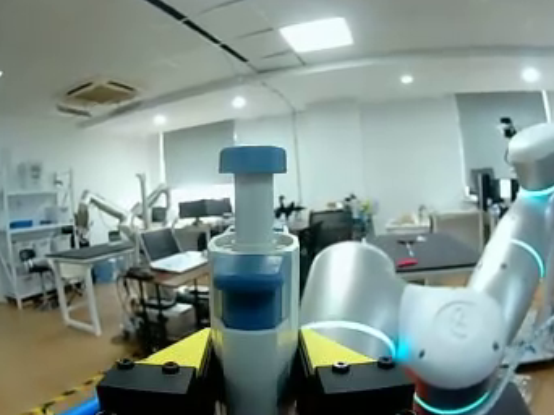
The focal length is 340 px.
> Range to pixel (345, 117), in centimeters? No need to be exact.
508 cm
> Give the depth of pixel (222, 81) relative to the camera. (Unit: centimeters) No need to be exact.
402 cm
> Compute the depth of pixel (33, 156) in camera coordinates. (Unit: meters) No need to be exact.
4.01 m
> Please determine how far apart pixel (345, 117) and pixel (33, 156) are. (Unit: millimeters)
4723 mm
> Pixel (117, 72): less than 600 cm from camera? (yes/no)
yes
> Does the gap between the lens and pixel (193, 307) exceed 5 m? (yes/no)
no
